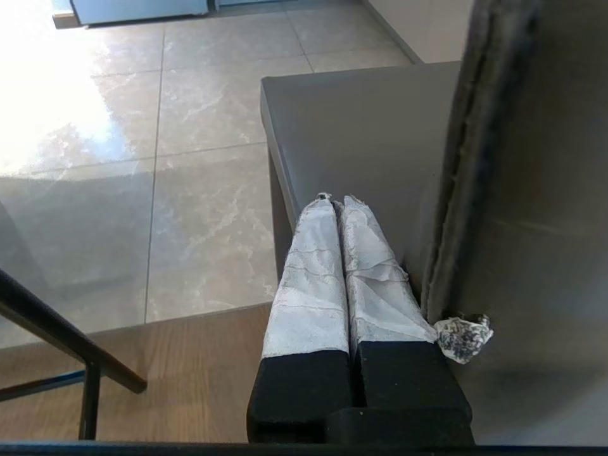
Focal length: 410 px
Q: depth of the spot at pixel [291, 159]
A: 14.1 inches
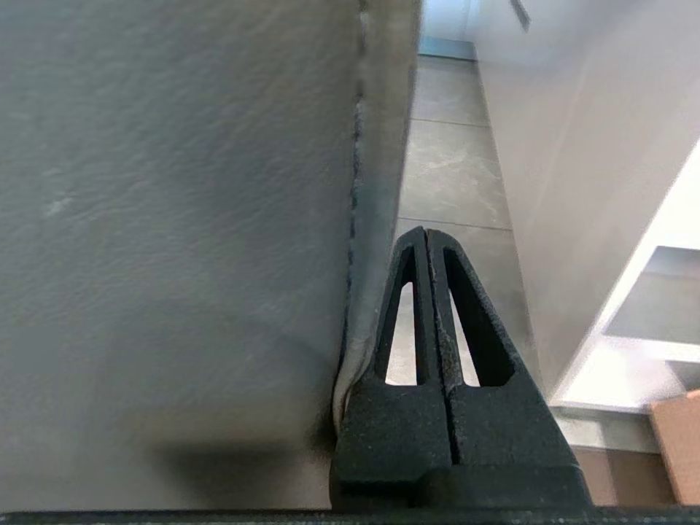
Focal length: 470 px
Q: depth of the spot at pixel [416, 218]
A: 48.7 inches
